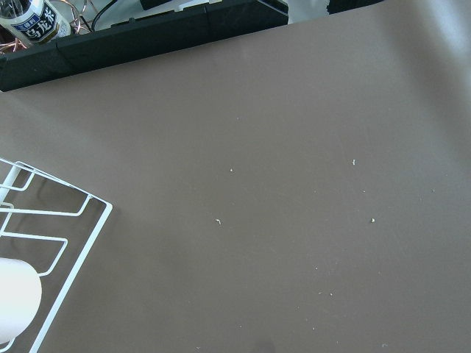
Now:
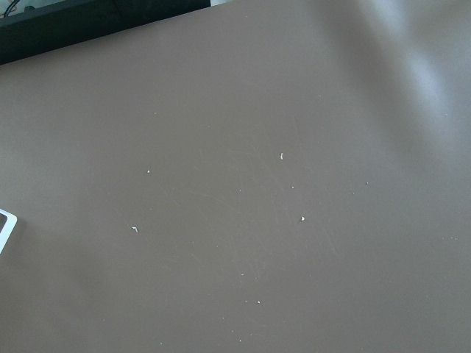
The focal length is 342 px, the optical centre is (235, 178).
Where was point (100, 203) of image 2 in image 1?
[187, 196]
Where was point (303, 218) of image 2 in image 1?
[373, 220]
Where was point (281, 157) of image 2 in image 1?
[353, 163]
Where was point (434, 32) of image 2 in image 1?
out of view
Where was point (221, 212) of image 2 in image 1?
[297, 210]
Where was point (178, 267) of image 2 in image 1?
[257, 258]
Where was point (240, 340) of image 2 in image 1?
[313, 328]
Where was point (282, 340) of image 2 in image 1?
[352, 331]
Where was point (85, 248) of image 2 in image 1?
[173, 236]
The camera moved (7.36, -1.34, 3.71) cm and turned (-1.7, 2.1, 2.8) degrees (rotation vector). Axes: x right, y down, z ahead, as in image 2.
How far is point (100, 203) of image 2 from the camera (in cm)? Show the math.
Match in image 1: (187, 196)
Lens distortion: small
Corrected for the turn = (187, 196) rotated by (1.7, -2.1, -2.8) degrees = (175, 189)
Shift in x = 175 - 100 = 75 px
Pixels from centre = 175 - 235 = -60 px
Depth = (focal length * move right - pixels from centre * move ahead) / shift = (342 * 7.36 - (-60) * 3.71) / 75 = (2517.12 - (-222.6)) / 75 = 2739.72 / 75 = 36.5 cm
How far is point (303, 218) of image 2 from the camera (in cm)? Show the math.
Match in image 1: (373, 220)
Lens distortion: small
Corrected for the turn = (373, 220) rotated by (1.7, -2.1, -2.8) degrees = (360, 203)
Shift in x = 360 - 303 = 57 px
Pixels from centre = 360 - 235 = 125 px
Depth = (focal length * move right - pixels from centre * move ahead) / shift = (342 * 7.36 - 125 * 3.71) / 57 = (2517.12 - 463.75) / 57 = 2053.37 / 57 = 36.0 cm
